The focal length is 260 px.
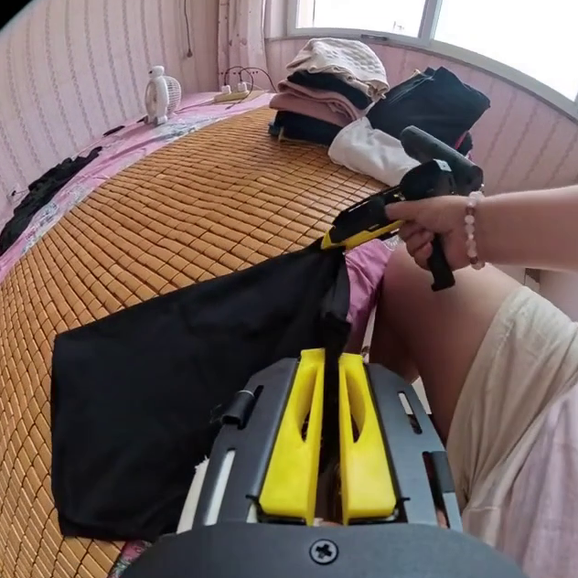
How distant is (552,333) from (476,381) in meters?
0.106

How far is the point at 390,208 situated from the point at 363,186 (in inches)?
13.96

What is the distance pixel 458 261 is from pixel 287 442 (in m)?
0.257

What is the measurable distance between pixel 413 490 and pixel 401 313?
35.6 cm

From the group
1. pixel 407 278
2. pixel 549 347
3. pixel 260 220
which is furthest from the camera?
pixel 260 220

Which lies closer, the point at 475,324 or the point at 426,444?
the point at 426,444

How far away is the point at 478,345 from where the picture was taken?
0.233 m

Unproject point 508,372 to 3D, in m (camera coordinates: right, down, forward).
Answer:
(0.225, 0.076, 0.191)

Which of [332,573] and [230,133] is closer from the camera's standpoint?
[332,573]

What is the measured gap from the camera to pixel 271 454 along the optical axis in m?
0.065

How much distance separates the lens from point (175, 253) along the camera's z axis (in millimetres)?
477

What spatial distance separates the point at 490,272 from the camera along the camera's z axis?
27.9cm

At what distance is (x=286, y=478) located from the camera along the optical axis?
0.057m

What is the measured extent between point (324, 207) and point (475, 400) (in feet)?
1.449

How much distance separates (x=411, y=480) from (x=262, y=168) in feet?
2.356

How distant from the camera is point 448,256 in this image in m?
0.242

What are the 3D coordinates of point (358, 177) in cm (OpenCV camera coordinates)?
(15.8, -28.1, 60.3)

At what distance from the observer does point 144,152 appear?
0.896m

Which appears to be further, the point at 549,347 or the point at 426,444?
the point at 549,347

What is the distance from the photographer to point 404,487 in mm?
49

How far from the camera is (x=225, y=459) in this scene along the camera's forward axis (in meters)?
0.064

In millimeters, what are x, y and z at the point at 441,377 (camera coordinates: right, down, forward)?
(190, 105, 269)

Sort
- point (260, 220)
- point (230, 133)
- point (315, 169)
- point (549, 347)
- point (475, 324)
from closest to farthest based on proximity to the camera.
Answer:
point (549, 347), point (475, 324), point (260, 220), point (315, 169), point (230, 133)
